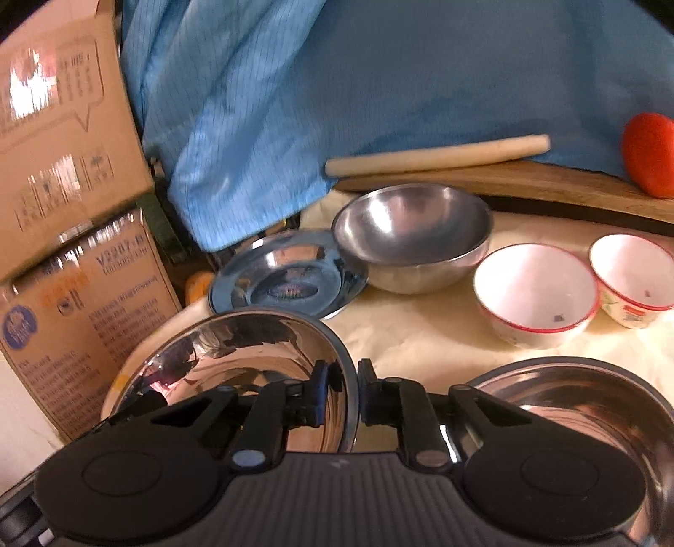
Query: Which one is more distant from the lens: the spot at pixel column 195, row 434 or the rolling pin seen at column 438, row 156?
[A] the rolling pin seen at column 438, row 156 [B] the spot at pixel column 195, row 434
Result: [A]
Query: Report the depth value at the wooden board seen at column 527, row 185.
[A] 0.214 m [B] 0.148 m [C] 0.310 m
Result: [A]
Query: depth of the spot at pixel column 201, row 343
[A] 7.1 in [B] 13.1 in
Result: [A]
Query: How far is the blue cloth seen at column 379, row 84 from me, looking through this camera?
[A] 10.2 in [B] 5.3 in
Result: [A]
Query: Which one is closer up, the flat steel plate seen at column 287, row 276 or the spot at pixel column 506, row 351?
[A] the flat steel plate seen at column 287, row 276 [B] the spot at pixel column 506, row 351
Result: [B]
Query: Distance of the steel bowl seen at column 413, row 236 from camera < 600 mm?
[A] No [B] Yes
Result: [B]
